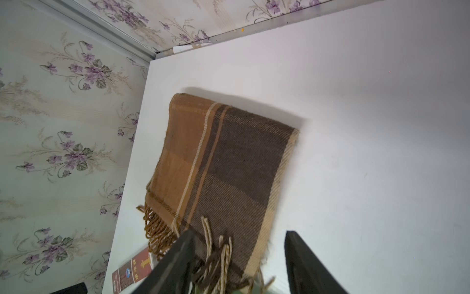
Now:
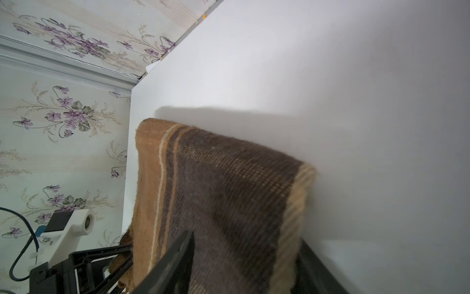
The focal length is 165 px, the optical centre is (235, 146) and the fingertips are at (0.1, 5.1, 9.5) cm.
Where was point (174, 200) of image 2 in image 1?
[216, 145]
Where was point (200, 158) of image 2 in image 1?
[243, 122]
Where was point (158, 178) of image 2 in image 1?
[200, 133]
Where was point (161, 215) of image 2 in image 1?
[203, 155]
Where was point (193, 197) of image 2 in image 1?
[235, 142]
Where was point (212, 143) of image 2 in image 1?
[250, 116]
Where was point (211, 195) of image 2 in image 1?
[249, 139]
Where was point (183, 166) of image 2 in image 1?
[228, 126]
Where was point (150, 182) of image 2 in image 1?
[189, 136]
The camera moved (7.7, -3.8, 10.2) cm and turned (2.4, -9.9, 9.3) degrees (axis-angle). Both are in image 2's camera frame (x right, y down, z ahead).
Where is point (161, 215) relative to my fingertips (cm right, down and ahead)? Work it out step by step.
In image 1: (203, 155)
Lens distortion: small
With the camera's turn undone = (203, 155) rotated by (-2.4, 9.9, -9.3) degrees = (234, 164)
Parallax in x = 234 − 161 = 73 px
Pixels from centre = 234 − 235 = -1 px
Depth = (focal length × move right − pixels from centre × move ahead) / parallax = (165 × 7.7 − (-1) × 10.2) / 73 = (1270.5 − (-10.2)) / 73 = 1280.7 / 73 = 17.5 cm
Right of the camera ≈ -7.8 cm
Down from the camera ≈ 6.8 cm
From the fingertips = (right, down, depth) − fingertips = (-7.8, 6.8, 17.5) − (0.1, 5.1, 9.5) = (-7.9, 1.7, 8.0) cm
Between the fingers? no
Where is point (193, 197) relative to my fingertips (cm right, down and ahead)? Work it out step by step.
In image 1: (235, 142)
Lens distortion: small
With the camera's turn undone = (235, 142) rotated by (-2.4, 9.9, -9.3) degrees = (264, 147)
Parallax in x = 264 − 193 = 71 px
Pixels from centre = 264 − 235 = 29 px
Depth = (focal length × move right − pixels from centre × move ahead) / parallax = (165 × 7.7 − 29 × 10.2) / 71 = (1270.5 − 295.8) / 71 = 974.7 / 71 = 13.7 cm
Right of the camera ≈ -3.5 cm
Down from the camera ≈ 4.0 cm
From the fingertips = (right, down, depth) − fingertips = (-3.5, 4.0, 13.7) − (0.1, 5.1, 9.5) = (-3.6, -1.1, 4.2) cm
Between the fingers? no
